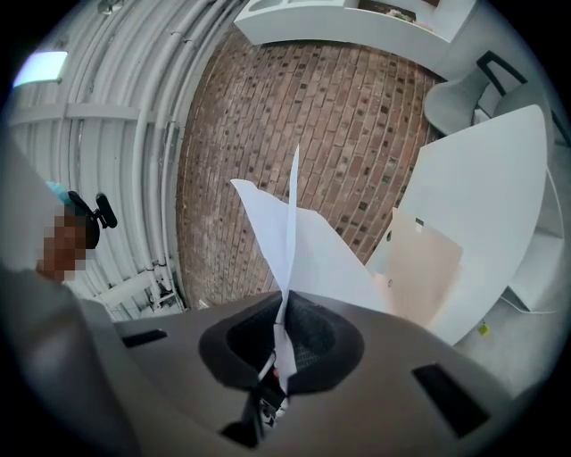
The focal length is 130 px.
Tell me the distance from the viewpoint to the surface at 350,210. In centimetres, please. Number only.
68.2
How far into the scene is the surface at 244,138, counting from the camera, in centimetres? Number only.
78.0
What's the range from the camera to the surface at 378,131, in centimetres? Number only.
51.8
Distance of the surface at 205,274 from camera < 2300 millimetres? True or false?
True
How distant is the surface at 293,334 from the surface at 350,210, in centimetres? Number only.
71.1
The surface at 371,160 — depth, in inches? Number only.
22.6
